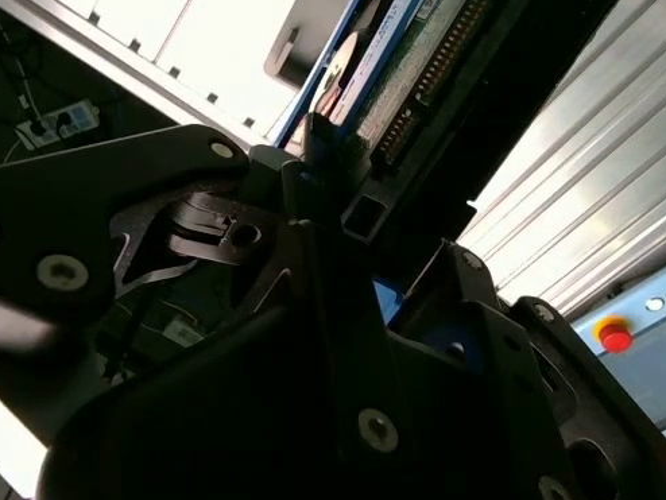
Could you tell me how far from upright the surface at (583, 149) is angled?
90 degrees

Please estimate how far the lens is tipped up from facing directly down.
35 degrees

